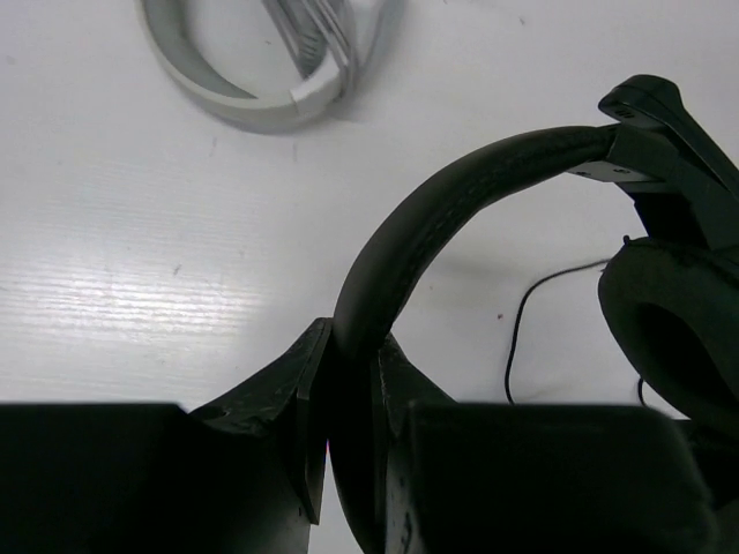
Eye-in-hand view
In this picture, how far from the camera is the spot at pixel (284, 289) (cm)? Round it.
approximately 36cm
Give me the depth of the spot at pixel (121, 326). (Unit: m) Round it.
approximately 0.33m
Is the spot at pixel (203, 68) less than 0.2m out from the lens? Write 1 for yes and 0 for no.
0
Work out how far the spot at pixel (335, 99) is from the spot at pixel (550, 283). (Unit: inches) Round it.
approximately 10in
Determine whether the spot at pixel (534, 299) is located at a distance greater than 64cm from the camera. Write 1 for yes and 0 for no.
0
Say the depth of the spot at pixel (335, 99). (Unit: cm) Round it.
approximately 37cm
